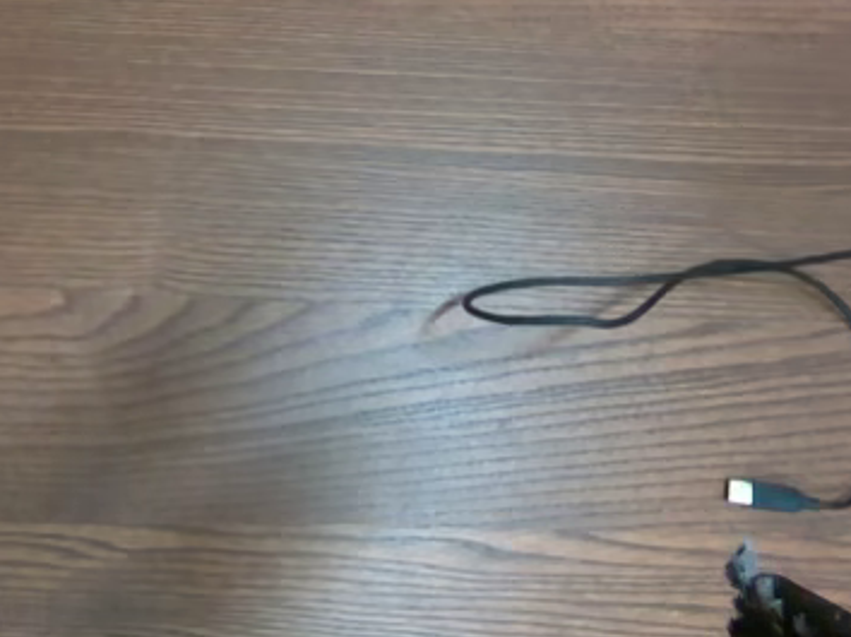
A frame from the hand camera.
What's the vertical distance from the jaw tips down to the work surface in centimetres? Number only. 32.8
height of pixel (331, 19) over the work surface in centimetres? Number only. 0.0
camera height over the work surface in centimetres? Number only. 42.6
